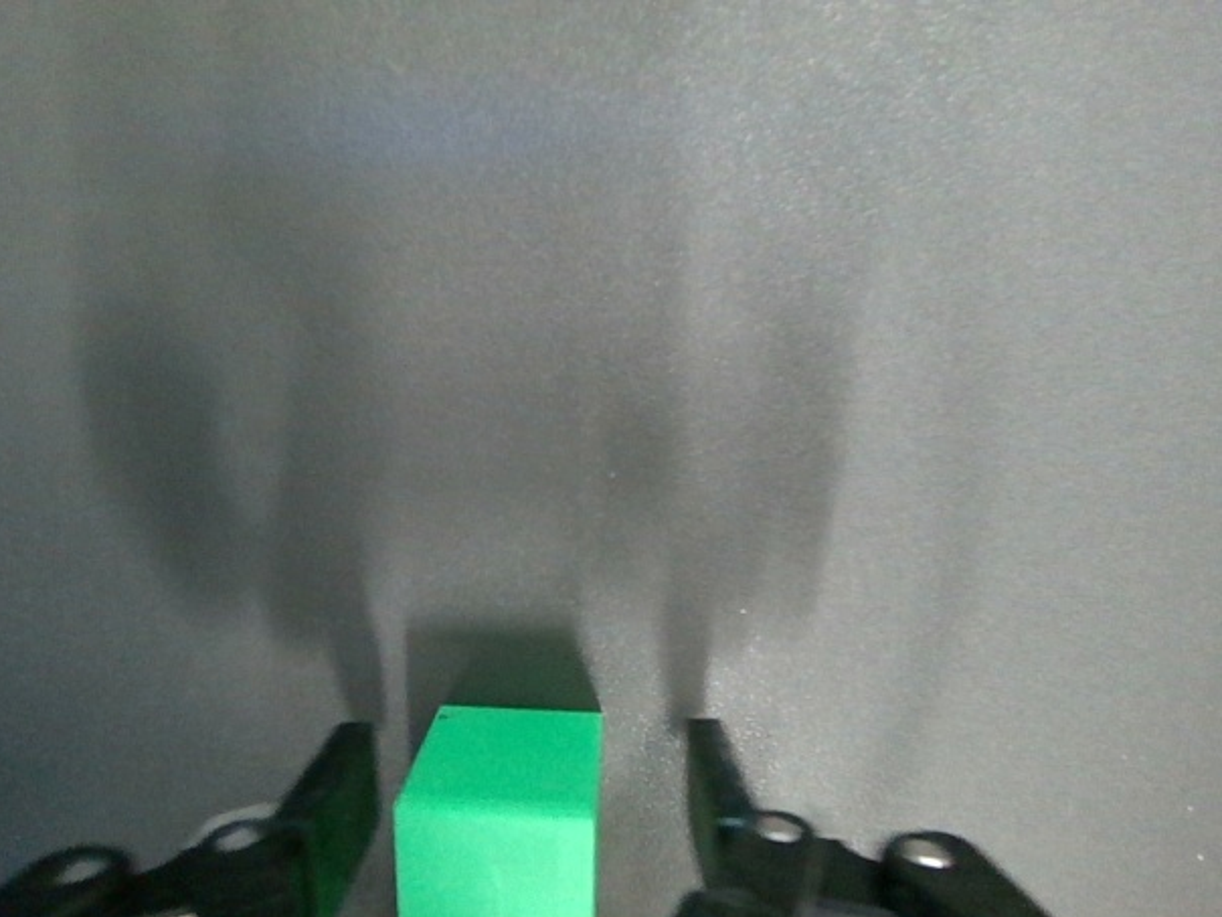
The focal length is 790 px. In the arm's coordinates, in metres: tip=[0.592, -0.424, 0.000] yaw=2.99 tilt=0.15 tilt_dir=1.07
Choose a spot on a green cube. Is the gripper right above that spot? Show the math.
Green cube: pixel (500, 835)
Spot straight below the gripper: (531, 791)
Error right in the picture ≈ 0.000 m
Error up in the picture ≈ 0.018 m, ignoring height (the point only appears below the landing spot because of the viewpoint)
Picture right, in the arm's axes = (cos(yaw), sin(yaw)) = (cos(2.99), sin(2.99)) = (-0.989, 0.151)
Picture up, in the arm's axes = (-sin(yaw), cos(yaw)) = (-0.151, -0.989)
Move = error right × picture right + error up × picture up = 0.000 × (-0.989, 0.151) + 0.018 × (-0.151, -0.989) = (-0.003, -0.018) m
Target = tip + move = (0.592, -0.424) + (-0.003, -0.018) = (0.589, -0.442) m
Length of the move = √((-0.003)² + (-0.018)²) = 0.018 m
Lined up (within 0.02 m)? 0.018 < 0.02, so yes
